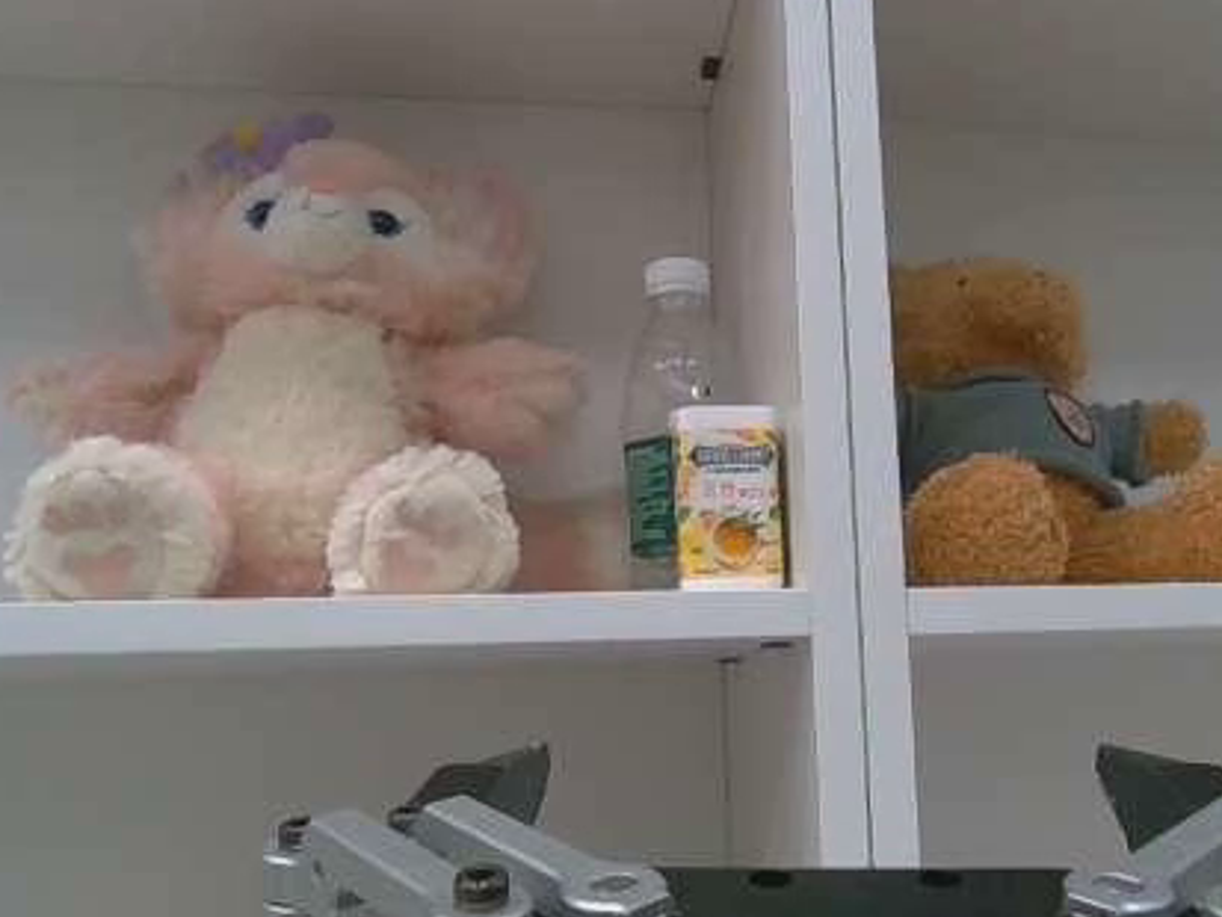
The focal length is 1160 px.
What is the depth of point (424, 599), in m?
0.412
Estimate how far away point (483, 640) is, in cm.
41.5
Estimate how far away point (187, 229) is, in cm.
56.2
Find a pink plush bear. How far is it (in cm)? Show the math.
Location: (306, 442)
Endpoints: (99, 357), (569, 357)
Size in pixels = 569 - 99 = 470 px
True size ~ 20.9 cm
Depth = focal length * true size / size in pixels = 1160 * 20.9 / 470 = 51.6 cm
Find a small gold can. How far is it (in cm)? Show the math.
Location: (729, 451)
Endpoints: (675, 499), (779, 495)
Size in pixels = sqrt((779 - 675)**2 + (499 - 495)**2) = 104 px
True size ~ 4.2 cm
Depth = focal length * true size / size in pixels = 1160 * 4.2 / 104 = 46.8 cm
